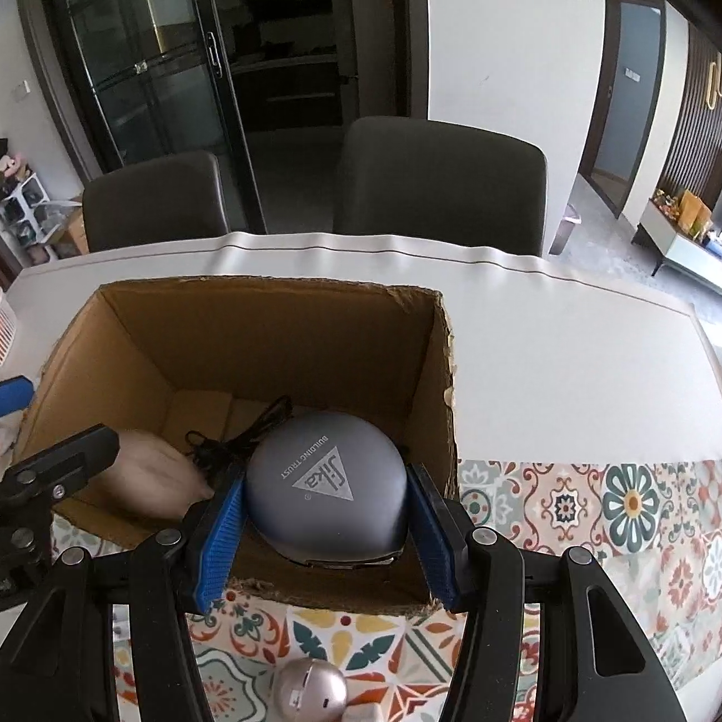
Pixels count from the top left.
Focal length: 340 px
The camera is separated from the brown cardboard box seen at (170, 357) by 260 mm.
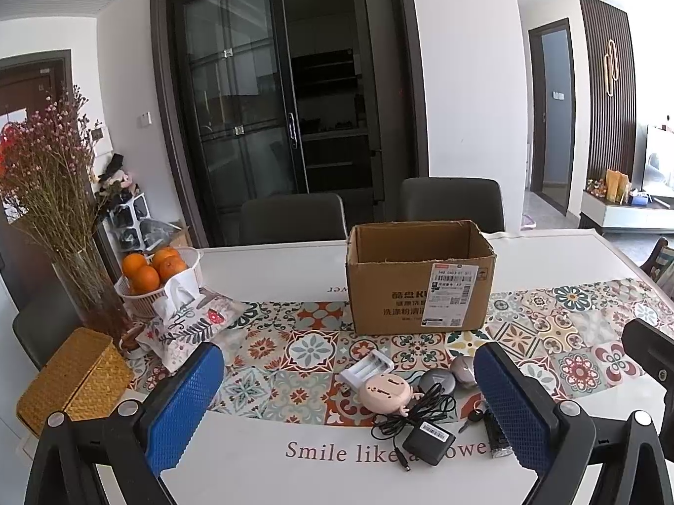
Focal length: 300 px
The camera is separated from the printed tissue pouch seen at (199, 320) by 530 mm.
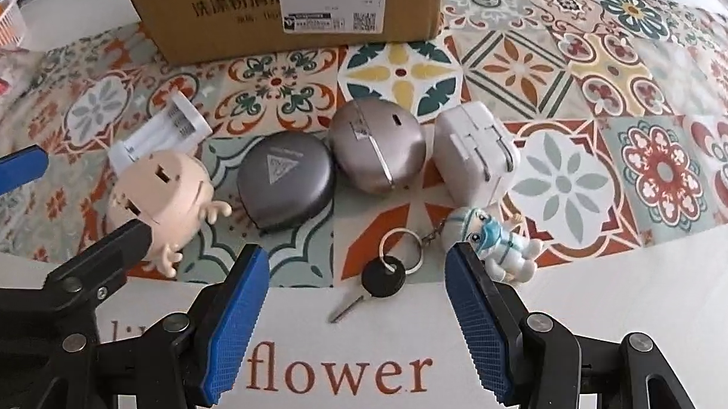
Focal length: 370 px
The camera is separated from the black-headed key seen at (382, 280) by 173 mm.
